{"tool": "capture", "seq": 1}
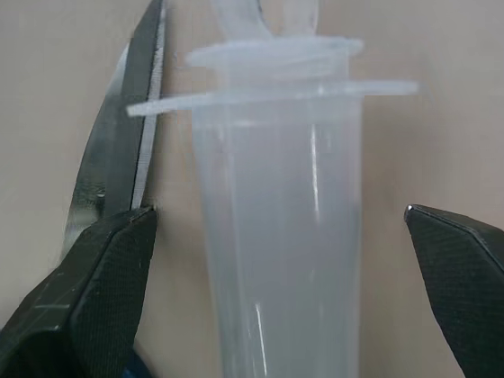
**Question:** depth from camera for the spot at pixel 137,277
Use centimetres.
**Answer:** 7.8 cm

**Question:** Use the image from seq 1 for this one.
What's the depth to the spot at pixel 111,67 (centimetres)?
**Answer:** 9.7 cm

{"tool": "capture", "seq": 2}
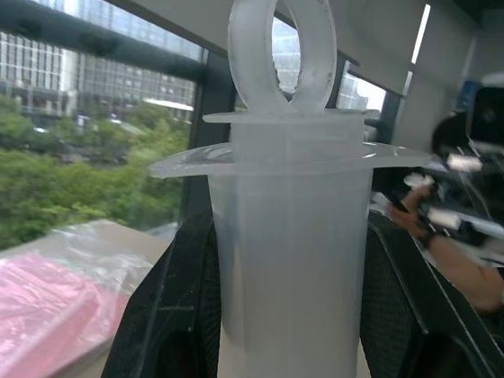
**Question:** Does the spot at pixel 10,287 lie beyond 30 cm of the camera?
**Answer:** Yes

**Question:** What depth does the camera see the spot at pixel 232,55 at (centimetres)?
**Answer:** 7.5 cm

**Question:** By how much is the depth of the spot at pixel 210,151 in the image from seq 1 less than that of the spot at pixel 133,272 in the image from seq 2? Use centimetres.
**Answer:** 40.6 cm

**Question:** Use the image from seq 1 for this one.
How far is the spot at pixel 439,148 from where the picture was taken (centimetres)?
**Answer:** 9.8 cm

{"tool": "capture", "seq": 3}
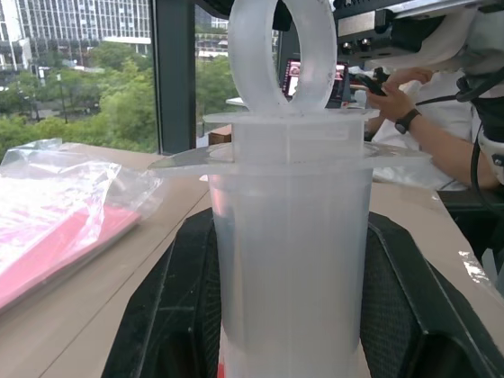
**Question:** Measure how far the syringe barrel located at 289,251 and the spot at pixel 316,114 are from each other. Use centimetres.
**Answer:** 2.8 cm

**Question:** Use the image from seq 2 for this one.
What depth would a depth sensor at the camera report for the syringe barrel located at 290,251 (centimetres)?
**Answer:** 7.3 cm

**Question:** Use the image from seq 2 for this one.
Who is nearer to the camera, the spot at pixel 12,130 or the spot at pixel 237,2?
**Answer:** The spot at pixel 237,2

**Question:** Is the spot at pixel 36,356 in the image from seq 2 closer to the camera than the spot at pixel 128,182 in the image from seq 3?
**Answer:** Yes

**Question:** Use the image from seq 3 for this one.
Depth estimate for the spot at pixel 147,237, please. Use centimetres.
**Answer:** 42.2 cm

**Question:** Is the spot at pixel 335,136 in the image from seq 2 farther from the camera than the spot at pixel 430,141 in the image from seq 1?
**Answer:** No

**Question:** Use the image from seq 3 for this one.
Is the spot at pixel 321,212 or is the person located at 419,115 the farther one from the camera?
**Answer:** The person located at 419,115

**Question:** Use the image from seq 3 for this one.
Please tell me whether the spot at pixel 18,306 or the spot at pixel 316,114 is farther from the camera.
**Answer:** The spot at pixel 18,306

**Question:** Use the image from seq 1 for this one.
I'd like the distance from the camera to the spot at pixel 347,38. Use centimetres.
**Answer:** 8.8 cm

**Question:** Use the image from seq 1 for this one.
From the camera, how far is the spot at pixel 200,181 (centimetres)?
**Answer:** 8.4 cm

